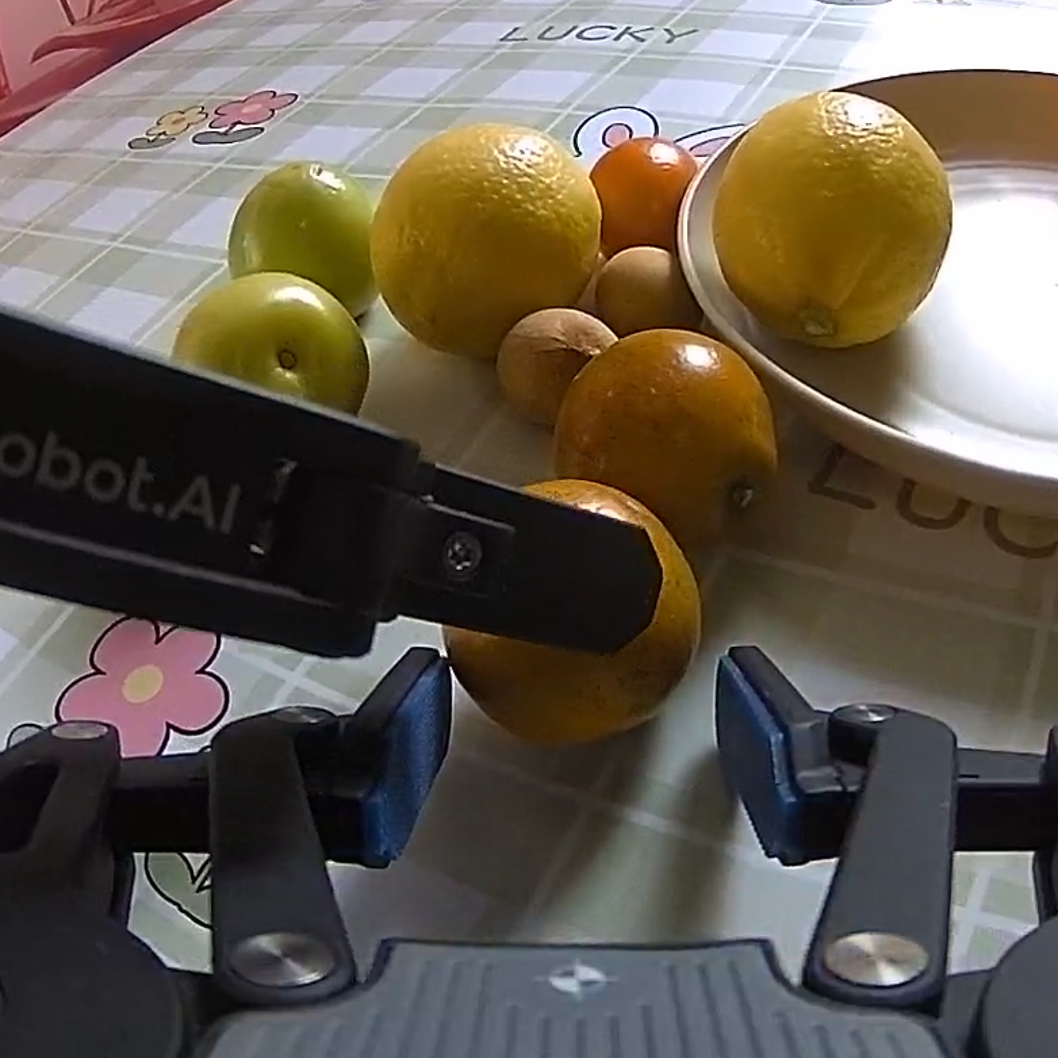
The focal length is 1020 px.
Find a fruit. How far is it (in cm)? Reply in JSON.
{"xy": [836, 202], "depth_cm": 20.0}
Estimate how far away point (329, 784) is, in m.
0.090
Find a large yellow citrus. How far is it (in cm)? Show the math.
Location: (490, 214)
Endpoints: (383, 300), (582, 167)
Apparent span = √((582 - 383)² + (300 - 167)²) = 239 px
Physical span ≈ 5.7 cm
Depth = focal length × physical span / apparent span = 1020 × 5.7 / 239 = 24.3 cm
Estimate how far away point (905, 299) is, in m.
0.209
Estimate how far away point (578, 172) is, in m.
0.238
